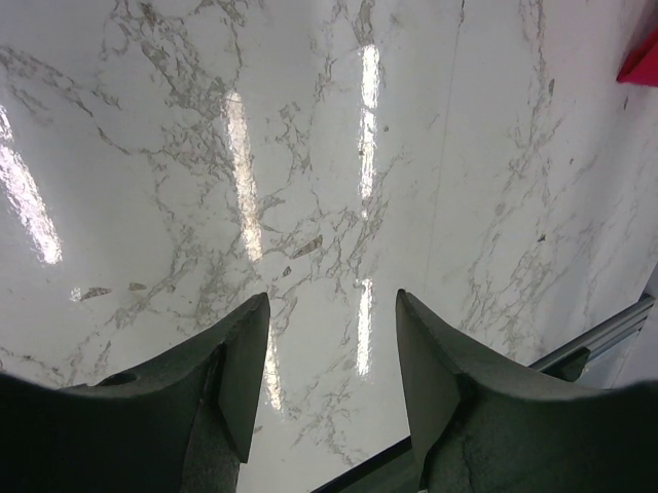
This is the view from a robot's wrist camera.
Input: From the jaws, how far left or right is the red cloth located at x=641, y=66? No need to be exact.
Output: It's 273 mm to the right.
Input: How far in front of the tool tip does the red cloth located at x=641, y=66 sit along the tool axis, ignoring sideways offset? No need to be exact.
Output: The red cloth located at x=641, y=66 is 268 mm ahead.
